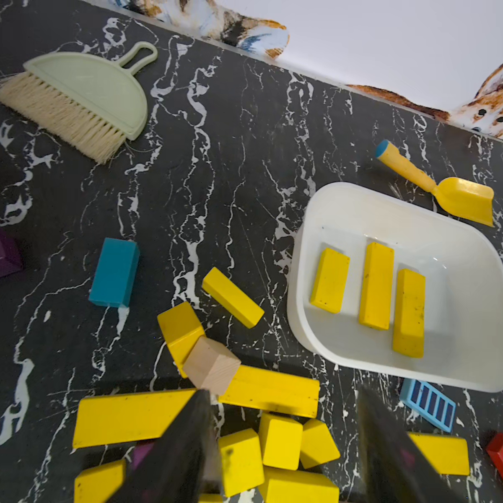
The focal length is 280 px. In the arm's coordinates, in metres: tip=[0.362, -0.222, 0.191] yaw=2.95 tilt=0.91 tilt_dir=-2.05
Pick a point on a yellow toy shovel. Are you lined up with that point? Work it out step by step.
Yellow toy shovel: pixel (454, 196)
Spot straight below the gripper: (217, 382)
Error right in the image ~ 0.318 m
Error up in the image ~ 0.227 m
Image right, in the arm's axes = (cos(yaw), sin(yaw)) = (cos(2.95), sin(2.95)) = (-0.982, 0.190)
Image up, in the arm's axes = (-sin(yaw), cos(yaw)) = (-0.190, -0.982)
Move = error right * image right + error up * image up = 0.318 * (-0.982, 0.190) + 0.227 * (-0.190, -0.982) = (-0.355, -0.162) m
New position = tip + move = (0.362, -0.222) + (-0.355, -0.162) = (0.007, -0.384) m
Distance to move = sqrt((-0.355)**2 + (-0.162)**2) = 0.390 m
Lined up (within 0.02 m)? 0.390 >= 0.02, so no
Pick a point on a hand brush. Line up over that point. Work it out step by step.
Hand brush: pixel (79, 99)
Spot straight below the gripper: (217, 382)
Error right in the image ~ -0.160 m
Error up in the image ~ 0.245 m
Image right, in the arm's axes = (cos(yaw), sin(yaw)) = (cos(2.95), sin(2.95)) = (-0.982, 0.190)
Image up, in the arm's axes = (-sin(yaw), cos(yaw)) = (-0.190, -0.982)
Move = error right * image right + error up * image up = -0.160 * (-0.982, 0.190) + 0.245 * (-0.190, -0.982) = (0.111, -0.271) m
New position = tip + move = (0.362, -0.222) + (0.111, -0.271) = (0.473, -0.493) m
Distance to move = sqrt(0.111**2 + (-0.271)**2) = 0.293 m
Already lined up (within 0.02 m)? 0.293 >= 0.02, so no
